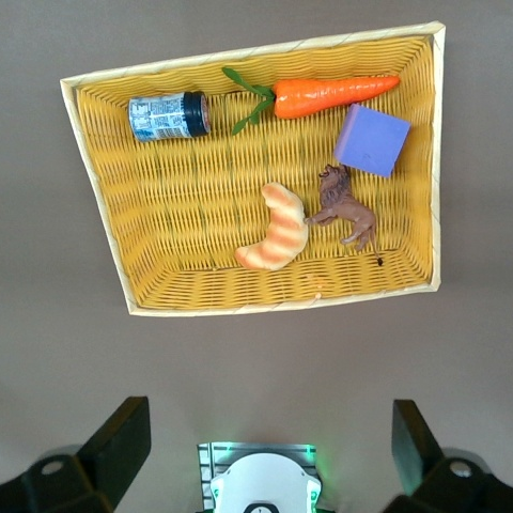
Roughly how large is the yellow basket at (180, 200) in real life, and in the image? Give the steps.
Physical size ≈ 38.1 cm
Opposite edges: (98, 203), (438, 155)
Size in the image = √((438 − 98)² + (203 − 155)²) = 343 px
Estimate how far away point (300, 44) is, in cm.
40.2
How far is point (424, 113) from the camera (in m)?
0.442
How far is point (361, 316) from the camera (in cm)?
58.9
